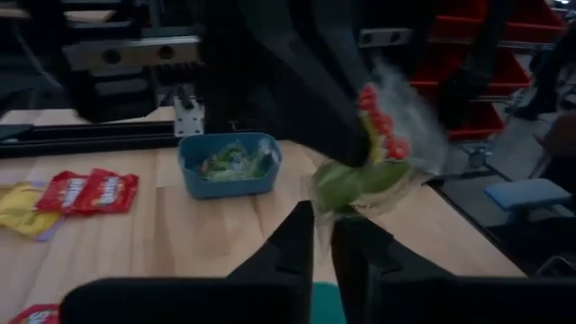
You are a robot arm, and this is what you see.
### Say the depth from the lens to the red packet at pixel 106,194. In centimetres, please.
41.1 cm

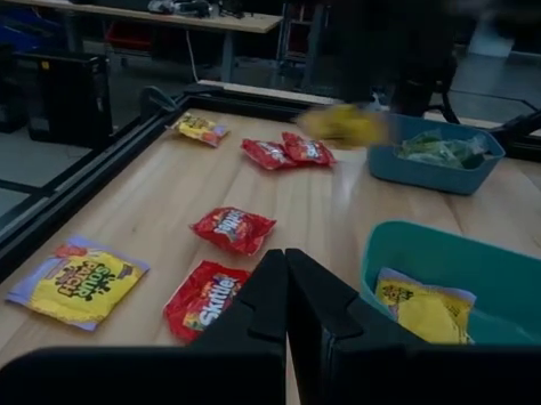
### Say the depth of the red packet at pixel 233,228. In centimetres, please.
32.8 cm

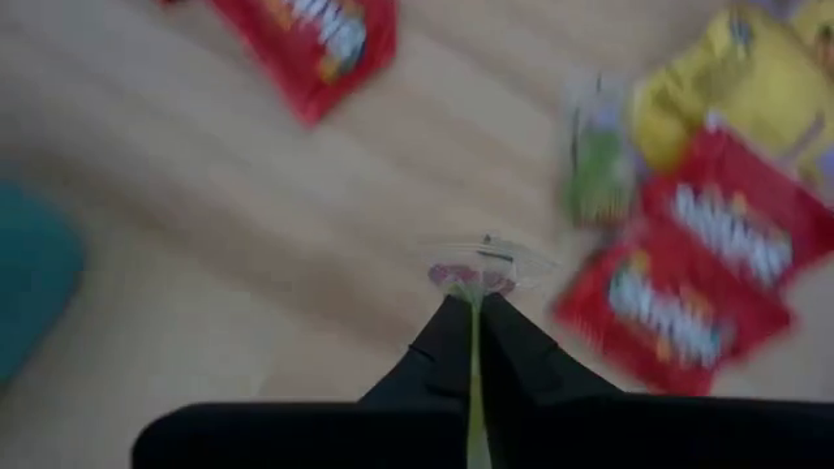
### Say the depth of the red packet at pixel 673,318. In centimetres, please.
18.8 cm

